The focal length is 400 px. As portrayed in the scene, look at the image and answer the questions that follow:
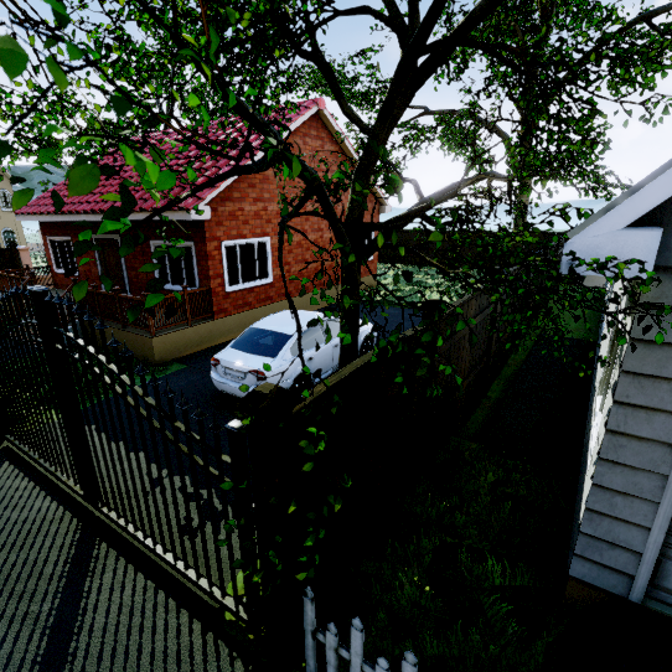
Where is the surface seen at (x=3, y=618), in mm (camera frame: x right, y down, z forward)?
(-3300, 2787, 3626)

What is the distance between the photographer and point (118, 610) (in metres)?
3.74

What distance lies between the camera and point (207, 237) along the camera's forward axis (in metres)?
10.5

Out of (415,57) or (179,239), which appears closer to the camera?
(415,57)

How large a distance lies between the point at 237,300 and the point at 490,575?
9.60 m

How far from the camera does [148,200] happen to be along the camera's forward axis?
10972mm

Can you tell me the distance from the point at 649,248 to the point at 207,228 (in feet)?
32.1

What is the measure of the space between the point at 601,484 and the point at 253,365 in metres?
5.35

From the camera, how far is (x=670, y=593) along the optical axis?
3.35m

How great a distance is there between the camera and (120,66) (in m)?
3.41

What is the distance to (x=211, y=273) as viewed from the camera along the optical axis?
424 inches

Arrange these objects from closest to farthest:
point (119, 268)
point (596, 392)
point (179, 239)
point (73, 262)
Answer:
point (596, 392) → point (179, 239) → point (119, 268) → point (73, 262)

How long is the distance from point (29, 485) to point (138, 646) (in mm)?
3491

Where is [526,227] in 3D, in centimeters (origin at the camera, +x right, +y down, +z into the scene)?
(128, -73, 280)

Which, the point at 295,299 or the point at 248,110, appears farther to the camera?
the point at 295,299

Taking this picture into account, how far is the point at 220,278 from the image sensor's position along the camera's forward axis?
11053 mm

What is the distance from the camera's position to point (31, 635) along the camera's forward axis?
348 cm

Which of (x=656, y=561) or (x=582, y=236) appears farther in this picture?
(x=656, y=561)

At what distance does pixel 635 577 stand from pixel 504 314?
2416mm

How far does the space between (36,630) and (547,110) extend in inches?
276

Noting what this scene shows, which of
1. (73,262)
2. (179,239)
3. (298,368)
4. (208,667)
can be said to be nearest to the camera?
(208,667)

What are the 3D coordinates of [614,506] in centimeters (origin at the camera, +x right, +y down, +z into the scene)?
(224, 139, 328)

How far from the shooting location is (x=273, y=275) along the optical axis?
42.4 feet
